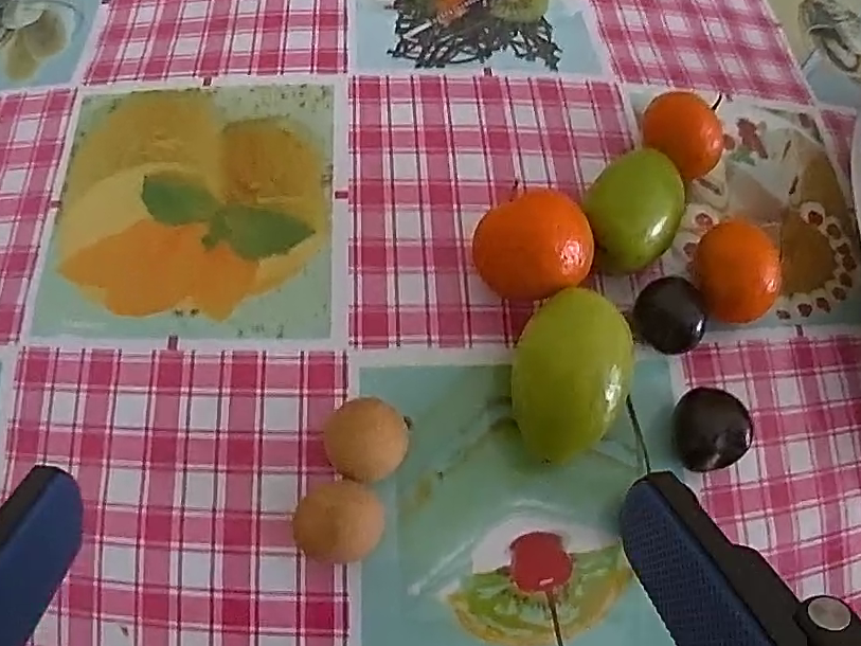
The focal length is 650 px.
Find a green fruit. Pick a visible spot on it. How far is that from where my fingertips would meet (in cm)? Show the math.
Where the fingertips would meet: pixel (345, 450), depth ~ 13.1 cm
Green fruit: pixel (574, 359), depth ~ 18.2 cm
Ahead = object depth - fingertip depth = 18.2 - 13.1 = 5.1 cm
Right of the fingertips ~ 6.7 cm
Down from the fingertips ~ -1.2 cm
Straight-line distance = sqrt(ahead**2 + right**2 + down**2) = sqrt(5.1**2 + 6.7**2 + (-1.2)**2) = 8.5 cm
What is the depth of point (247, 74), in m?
0.271
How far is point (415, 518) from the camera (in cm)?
19.4
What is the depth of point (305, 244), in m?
0.236
